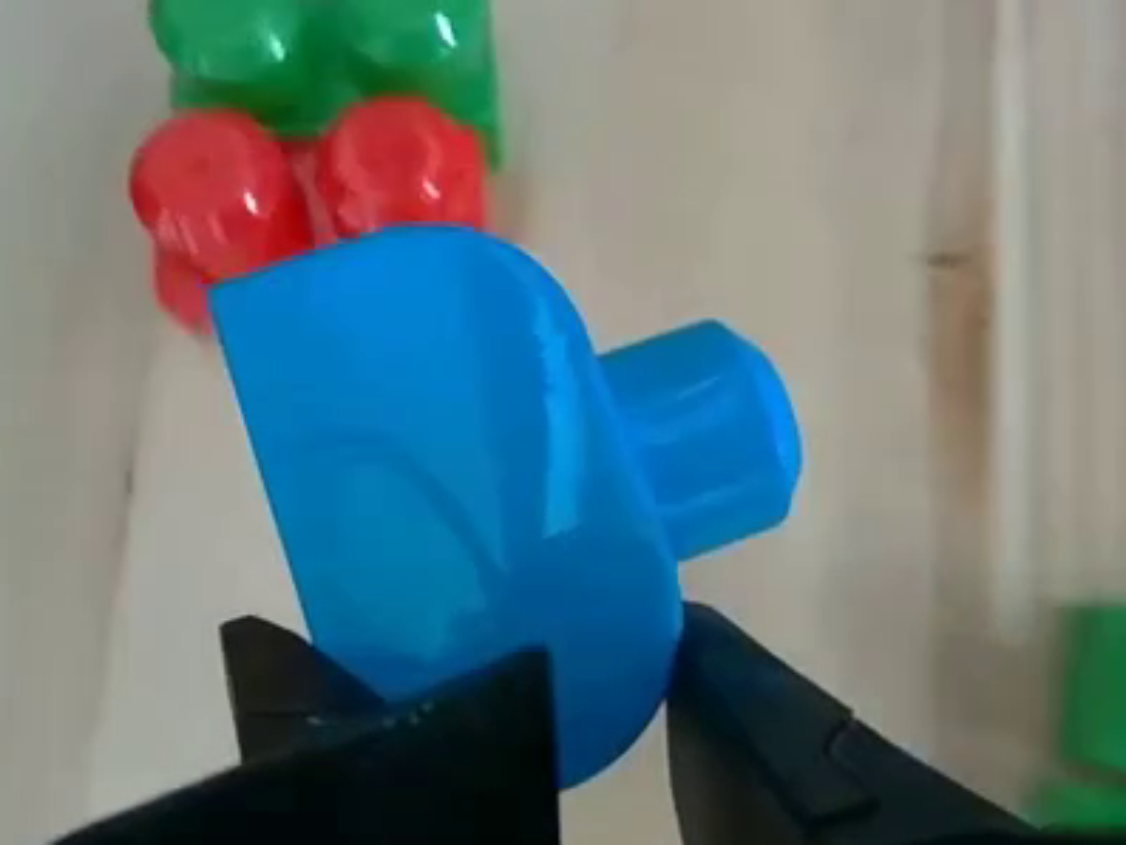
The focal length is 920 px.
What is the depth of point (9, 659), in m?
0.18
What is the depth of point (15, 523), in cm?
18.1
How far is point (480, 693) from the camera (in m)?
0.07
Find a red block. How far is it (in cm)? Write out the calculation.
Position in the image: (398, 157)
Edges: (312, 170), (485, 159)
Size in pixels = √((485 - 312)² + (170 - 159)²) = 173 px
Real size ≈ 3.1 cm
Depth = focal length · real size / size in pixels = 920 · 3.1 / 173 = 16.5 cm
